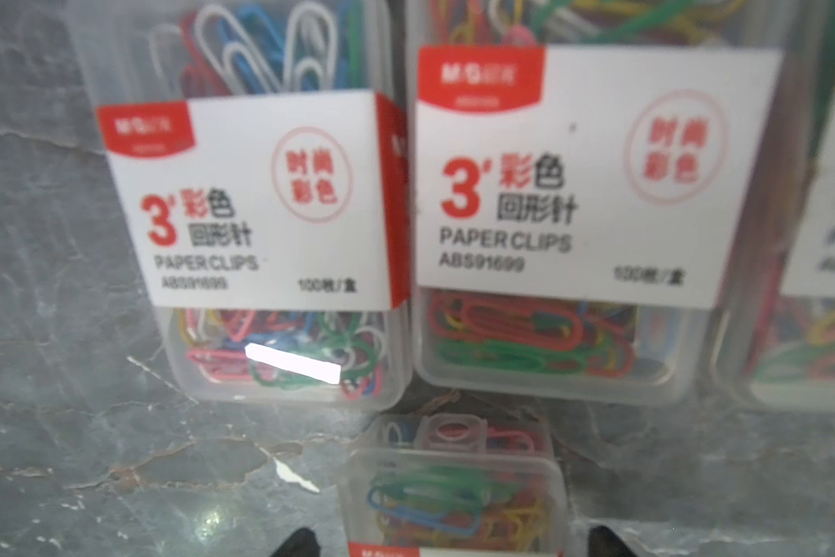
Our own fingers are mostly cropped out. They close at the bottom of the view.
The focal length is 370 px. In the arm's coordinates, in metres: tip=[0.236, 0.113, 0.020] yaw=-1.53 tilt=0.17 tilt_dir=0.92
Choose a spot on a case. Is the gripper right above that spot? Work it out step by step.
Case: pixel (150, 44)
Where the gripper would land: (456, 539)
Error right in the picture ≈ -0.052 m
Error up in the picture ≈ 0.100 m
Picture right, in the arm's axes = (cos(yaw), sin(yaw)) = (cos(-1.53), sin(-1.53)) = (0.041, -0.999)
Picture up, in the arm's axes = (-sin(yaw), cos(yaw)) = (0.999, 0.041)
Move = error right × picture right + error up × picture up = -0.052 × (0.041, -0.999) + 0.100 × (0.999, 0.041) = (0.098, 0.056) m
Goal = tip + move = (0.236, 0.113) + (0.098, 0.056) = (0.334, 0.169) m
Length of the move = √(0.098² + 0.056²) = 0.113 m
Lined up (within 0.02 m)? 0.113 ≥ 0.02, so no
